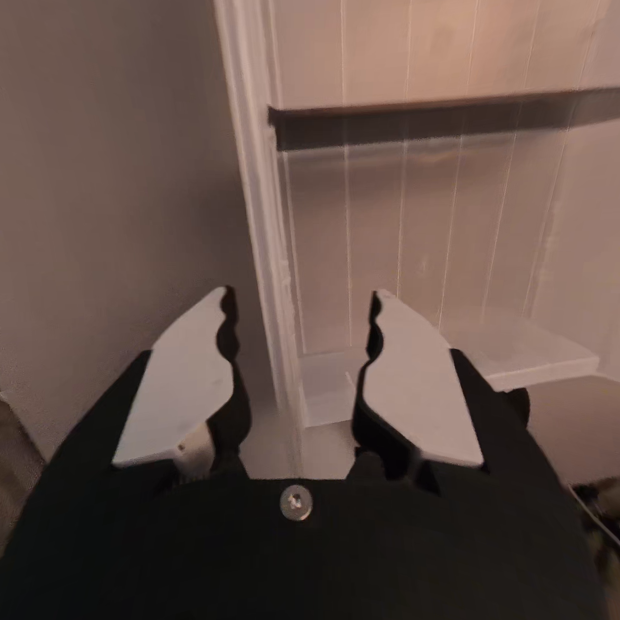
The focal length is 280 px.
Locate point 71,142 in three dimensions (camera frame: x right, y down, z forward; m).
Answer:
(-0.117, -0.082, 0.134)

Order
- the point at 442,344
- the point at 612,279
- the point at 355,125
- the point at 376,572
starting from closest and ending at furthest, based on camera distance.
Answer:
the point at 376,572 < the point at 442,344 < the point at 355,125 < the point at 612,279

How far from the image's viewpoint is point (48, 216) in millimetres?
143

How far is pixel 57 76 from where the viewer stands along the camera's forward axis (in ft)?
0.407

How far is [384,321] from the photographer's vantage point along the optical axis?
0.337 ft

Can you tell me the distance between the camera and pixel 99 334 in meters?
0.172

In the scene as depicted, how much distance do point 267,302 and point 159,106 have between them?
0.385ft

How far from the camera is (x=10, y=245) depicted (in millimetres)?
146

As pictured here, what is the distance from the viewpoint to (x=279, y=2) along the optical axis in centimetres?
12.8

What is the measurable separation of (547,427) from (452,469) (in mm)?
311

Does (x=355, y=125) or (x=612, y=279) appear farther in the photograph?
(x=612, y=279)

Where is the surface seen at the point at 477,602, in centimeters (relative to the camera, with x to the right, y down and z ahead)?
(2.4, 4.1, 4.0)

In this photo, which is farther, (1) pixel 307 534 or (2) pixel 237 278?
(2) pixel 237 278

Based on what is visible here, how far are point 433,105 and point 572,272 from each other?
168 mm

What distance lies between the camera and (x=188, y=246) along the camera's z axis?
6.34 inches

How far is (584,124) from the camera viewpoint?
0.561 feet
